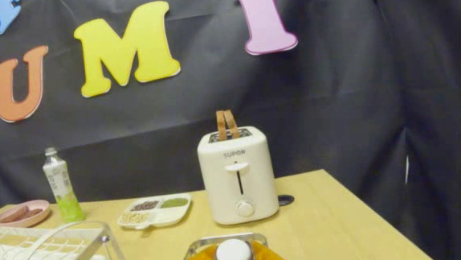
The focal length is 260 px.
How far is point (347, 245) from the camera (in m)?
0.311
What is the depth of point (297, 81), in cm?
71.9
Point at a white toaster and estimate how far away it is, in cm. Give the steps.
Position in the image: (236, 167)
Edges: (204, 182), (271, 168)
Apparent size = √((271 - 204)² + (182 - 168)²) = 68 px
Actual size ≈ 11.3 cm
Depth = focal length × actual size / apparent size = 260 × 11.3 / 68 = 43.2 cm
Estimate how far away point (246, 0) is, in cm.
66.9
